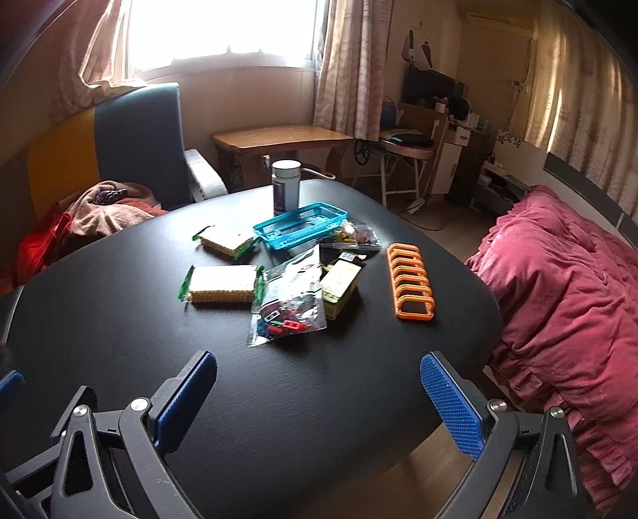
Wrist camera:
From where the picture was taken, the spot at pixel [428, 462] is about 54.1 centimetres away.
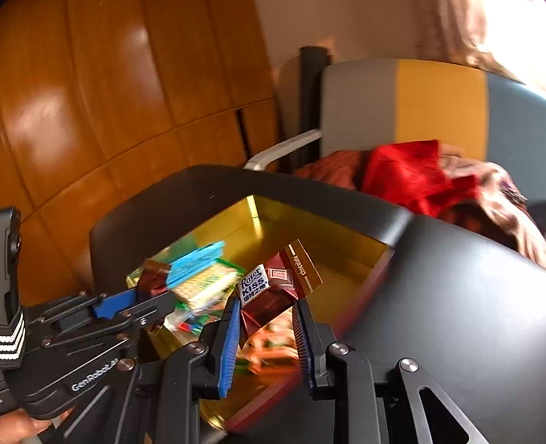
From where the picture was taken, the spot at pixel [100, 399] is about 4.1 centimetres away.
